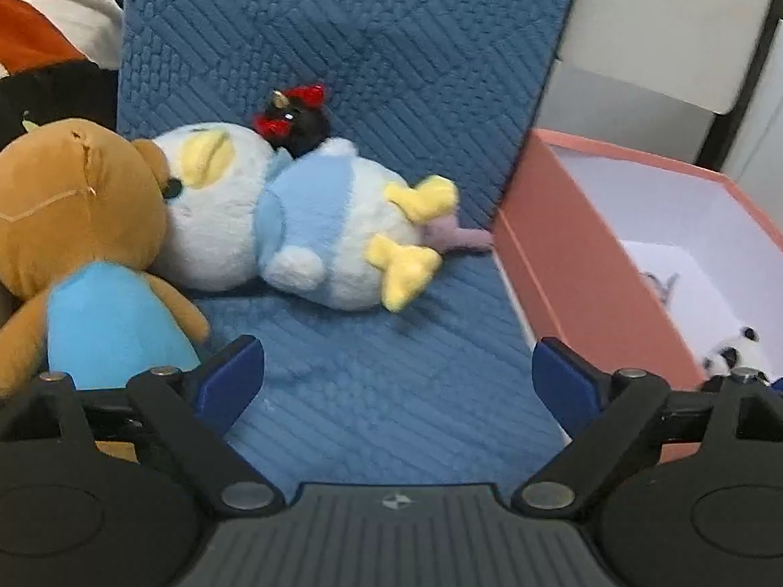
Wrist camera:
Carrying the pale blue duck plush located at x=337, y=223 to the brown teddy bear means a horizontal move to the left in the frame.
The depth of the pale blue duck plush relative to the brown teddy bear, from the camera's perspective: farther.
